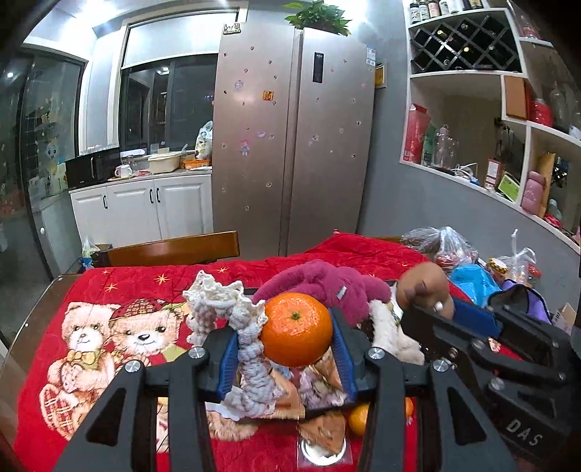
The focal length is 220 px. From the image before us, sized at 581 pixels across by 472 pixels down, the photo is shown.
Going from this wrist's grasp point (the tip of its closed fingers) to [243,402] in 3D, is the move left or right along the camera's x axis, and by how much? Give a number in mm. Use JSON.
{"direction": "left", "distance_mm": 20}

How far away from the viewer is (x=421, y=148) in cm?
88.4

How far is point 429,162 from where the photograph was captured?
85.4 centimetres

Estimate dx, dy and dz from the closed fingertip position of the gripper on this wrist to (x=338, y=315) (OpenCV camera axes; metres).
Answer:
(0.026, -0.003, -0.026)

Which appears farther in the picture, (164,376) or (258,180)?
(258,180)

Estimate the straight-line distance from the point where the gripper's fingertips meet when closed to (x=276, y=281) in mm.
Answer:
158

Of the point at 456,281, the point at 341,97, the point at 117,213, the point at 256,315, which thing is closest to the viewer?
the point at 256,315

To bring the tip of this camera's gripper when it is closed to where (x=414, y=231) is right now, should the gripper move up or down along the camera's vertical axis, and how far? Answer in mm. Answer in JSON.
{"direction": "up", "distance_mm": 103}

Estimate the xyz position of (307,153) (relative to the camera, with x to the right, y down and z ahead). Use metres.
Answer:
(0.117, -0.528, 1.133)

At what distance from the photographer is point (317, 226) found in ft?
4.454

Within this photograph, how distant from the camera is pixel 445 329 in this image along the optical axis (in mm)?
85

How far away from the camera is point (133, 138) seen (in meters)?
1.526

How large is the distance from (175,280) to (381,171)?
1223 mm

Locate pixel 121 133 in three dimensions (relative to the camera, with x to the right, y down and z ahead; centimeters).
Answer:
(-154.5, -110.6, 145.2)

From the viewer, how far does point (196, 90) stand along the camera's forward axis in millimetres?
1452

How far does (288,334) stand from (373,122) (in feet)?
4.819

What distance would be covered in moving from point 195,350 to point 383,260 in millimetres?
528

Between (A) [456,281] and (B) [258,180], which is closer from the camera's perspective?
(A) [456,281]

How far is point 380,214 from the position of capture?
4.088ft

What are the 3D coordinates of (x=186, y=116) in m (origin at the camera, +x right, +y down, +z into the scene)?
(-0.873, -1.173, 1.549)

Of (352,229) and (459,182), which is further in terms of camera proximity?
(352,229)

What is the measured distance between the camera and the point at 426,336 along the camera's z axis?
0.095 m

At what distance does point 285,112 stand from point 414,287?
1.162 m

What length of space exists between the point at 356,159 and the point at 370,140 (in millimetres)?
203

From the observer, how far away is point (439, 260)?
526mm

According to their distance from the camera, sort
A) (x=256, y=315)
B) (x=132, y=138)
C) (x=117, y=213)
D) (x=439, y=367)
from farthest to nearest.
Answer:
(x=132, y=138)
(x=117, y=213)
(x=256, y=315)
(x=439, y=367)

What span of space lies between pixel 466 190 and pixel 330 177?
2.498ft
